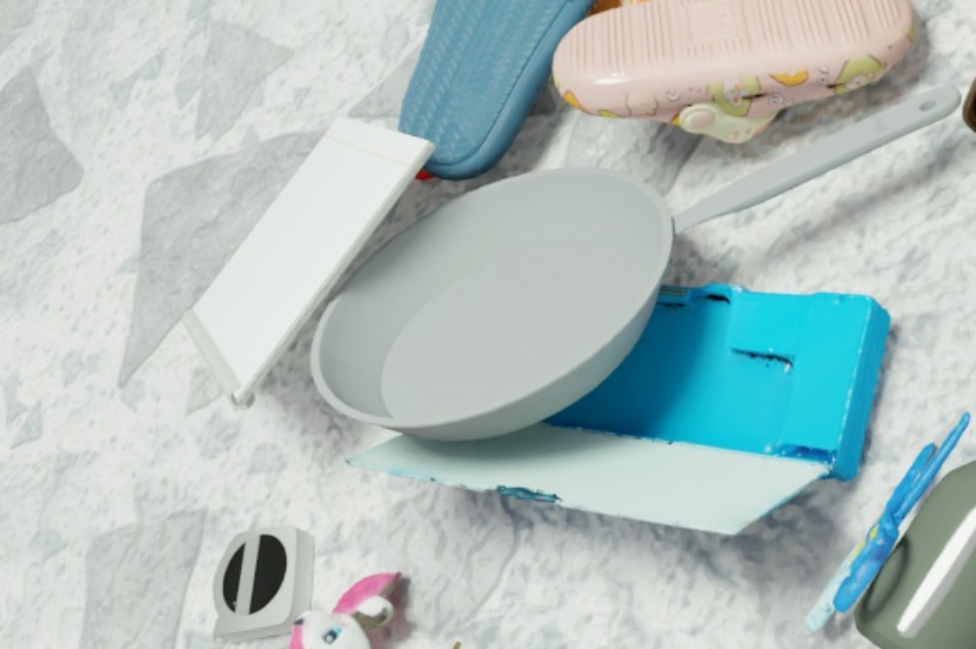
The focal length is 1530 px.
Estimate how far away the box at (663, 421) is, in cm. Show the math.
Edge pixels: (366, 448), (854, 476)
Actual size ≈ 24.9 cm
Apparent size = √((854 - 366)² + (476 - 448)²) = 489 px
Depth = focal length · actual size / apparent size = 1530 · 24.9 / 489 = 77.9 cm
